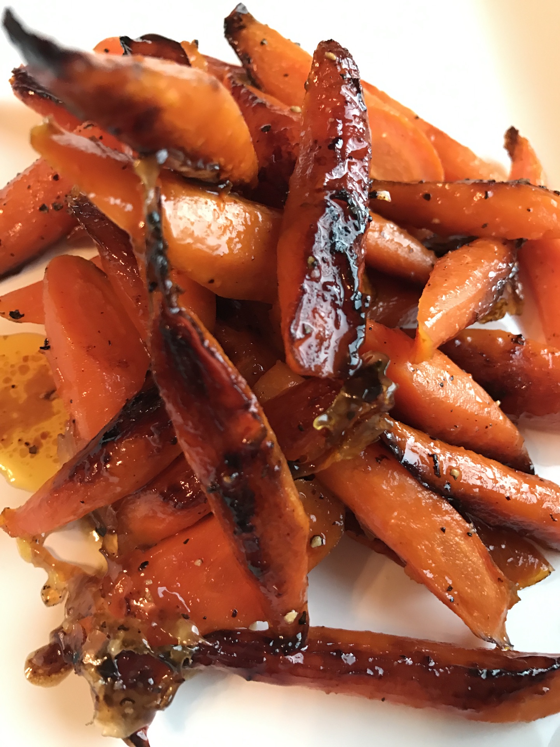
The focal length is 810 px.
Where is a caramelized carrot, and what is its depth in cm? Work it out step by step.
Pixel: (326, 223)
Opposite edges: (319, 376), (337, 44)
Size in pixels = sqrt((337 - 319)^2 + (376 - 44)^2) = 332 px
Physical size ≈ 6.8 cm
Depth = focal length * physical size / size in pixels = 810 * 6.8 / 332 = 16.6 cm
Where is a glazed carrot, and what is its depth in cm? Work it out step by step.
Pixel: (231, 451)
Opposite edges: (150, 233), (302, 630)
Size in pixels = sqrt((302 - 150)^2 + (630 - 233)^2) = 425 px
Physical size ≈ 8.0 cm
Depth = focal length * physical size / size in pixels = 810 * 8.0 / 425 = 15.2 cm
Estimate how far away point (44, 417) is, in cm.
21.2
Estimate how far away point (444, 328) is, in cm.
18.9
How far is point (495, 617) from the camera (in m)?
0.18
